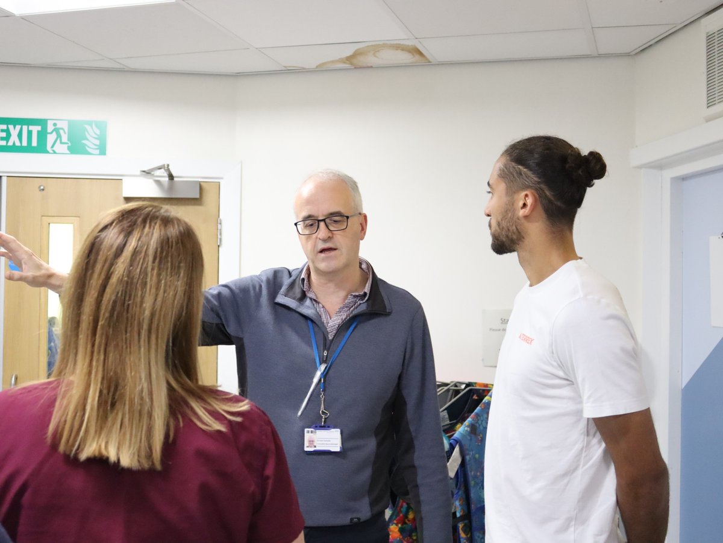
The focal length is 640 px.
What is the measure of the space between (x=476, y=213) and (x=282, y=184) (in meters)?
1.01

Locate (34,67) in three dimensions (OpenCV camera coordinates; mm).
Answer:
(-1681, -1047, 3285)

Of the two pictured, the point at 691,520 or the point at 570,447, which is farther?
the point at 691,520

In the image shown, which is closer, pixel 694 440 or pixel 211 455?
pixel 211 455

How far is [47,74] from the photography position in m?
3.29

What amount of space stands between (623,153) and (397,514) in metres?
2.00

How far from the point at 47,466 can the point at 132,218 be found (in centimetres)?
36

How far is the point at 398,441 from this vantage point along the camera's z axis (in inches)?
69.5

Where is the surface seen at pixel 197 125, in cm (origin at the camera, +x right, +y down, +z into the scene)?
(-85, -76, 332)

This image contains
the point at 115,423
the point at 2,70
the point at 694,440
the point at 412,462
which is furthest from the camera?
the point at 2,70

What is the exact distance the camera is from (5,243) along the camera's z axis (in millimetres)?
1384

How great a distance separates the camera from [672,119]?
2762 mm

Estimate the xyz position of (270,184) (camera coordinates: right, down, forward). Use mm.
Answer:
(-476, -451, 3336)

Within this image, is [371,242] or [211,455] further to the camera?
[371,242]

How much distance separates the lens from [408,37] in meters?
2.79

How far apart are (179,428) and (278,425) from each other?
823mm

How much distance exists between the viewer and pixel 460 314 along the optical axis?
10.4 feet

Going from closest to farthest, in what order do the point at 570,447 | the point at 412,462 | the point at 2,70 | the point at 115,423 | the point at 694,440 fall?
the point at 115,423
the point at 570,447
the point at 412,462
the point at 694,440
the point at 2,70

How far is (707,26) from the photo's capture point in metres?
2.50

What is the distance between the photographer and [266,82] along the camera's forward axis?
3.34m

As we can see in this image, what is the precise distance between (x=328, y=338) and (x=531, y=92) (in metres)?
1.96

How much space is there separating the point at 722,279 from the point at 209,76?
8.53 ft

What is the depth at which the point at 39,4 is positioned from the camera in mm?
2535
